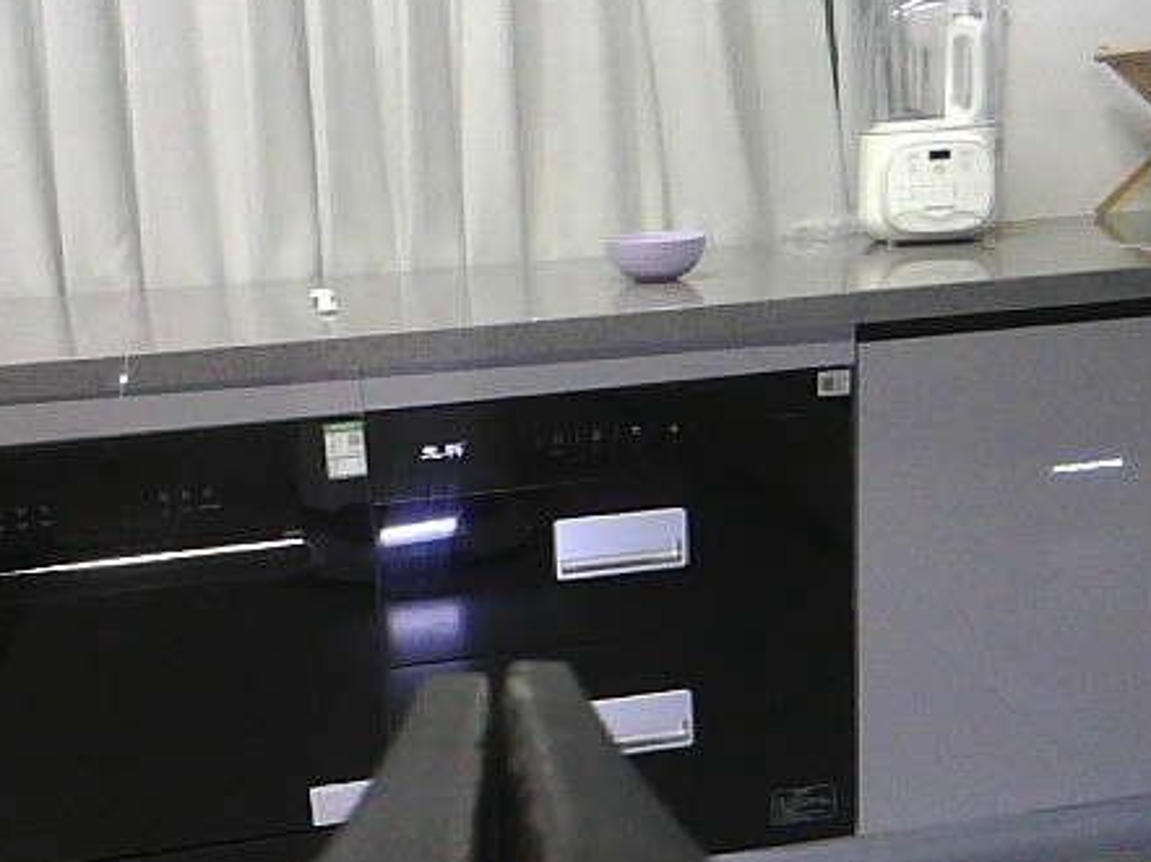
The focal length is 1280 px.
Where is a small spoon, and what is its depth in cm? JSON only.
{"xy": [321, 298], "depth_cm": 169.4}
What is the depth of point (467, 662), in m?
1.54
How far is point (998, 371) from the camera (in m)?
1.55
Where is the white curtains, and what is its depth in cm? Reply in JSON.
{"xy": [259, 42], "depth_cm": 193.0}
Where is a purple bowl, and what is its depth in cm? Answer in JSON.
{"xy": [660, 251], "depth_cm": 165.4}
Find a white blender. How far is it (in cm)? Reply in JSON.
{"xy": [930, 121], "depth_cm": 189.8}
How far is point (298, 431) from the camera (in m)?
1.44
